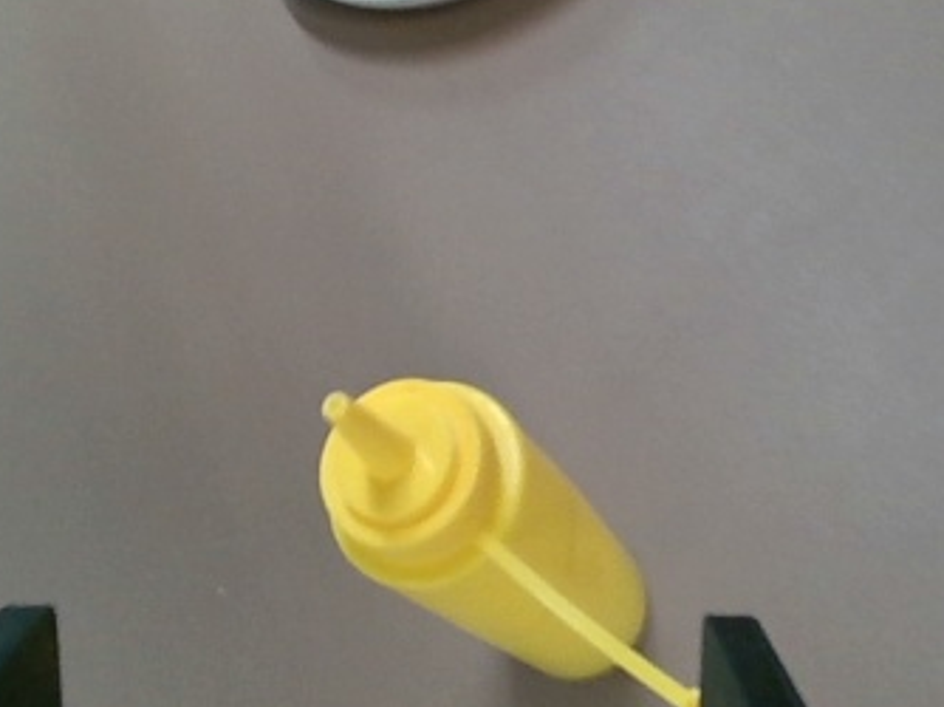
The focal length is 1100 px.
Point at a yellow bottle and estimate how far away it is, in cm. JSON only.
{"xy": [450, 510], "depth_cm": 22.4}
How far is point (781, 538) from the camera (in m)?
0.34
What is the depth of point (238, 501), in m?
0.42
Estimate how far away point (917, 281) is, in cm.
36.4
